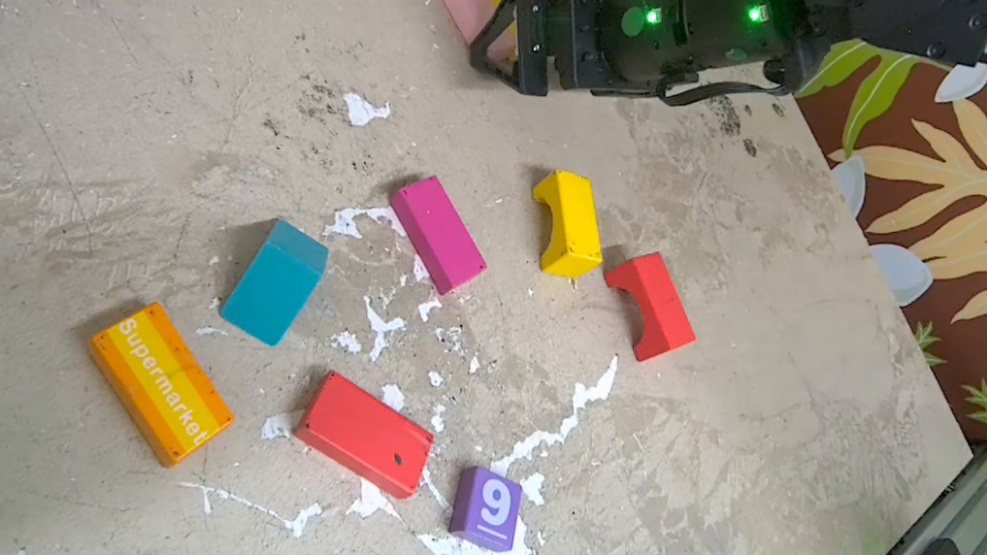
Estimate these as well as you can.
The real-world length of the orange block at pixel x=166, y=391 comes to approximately 57 millimeters.
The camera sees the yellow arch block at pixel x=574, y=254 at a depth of 402 millimeters.
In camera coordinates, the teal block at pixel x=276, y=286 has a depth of 301 millimeters.
